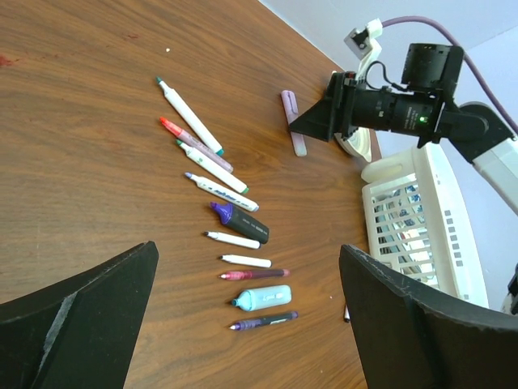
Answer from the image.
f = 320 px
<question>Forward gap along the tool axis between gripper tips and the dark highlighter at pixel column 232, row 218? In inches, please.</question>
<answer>Looks like 5.6 in.</answer>
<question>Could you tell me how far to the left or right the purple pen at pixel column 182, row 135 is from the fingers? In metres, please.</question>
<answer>About 0.080 m left, I think.</answer>
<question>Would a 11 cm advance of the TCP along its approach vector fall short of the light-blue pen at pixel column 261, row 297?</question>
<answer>No</answer>
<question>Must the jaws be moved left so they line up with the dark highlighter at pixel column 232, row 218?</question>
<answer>Yes</answer>
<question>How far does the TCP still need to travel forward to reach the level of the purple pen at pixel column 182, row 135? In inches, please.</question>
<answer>The purple pen at pixel column 182, row 135 is 7.9 in ahead.</answer>
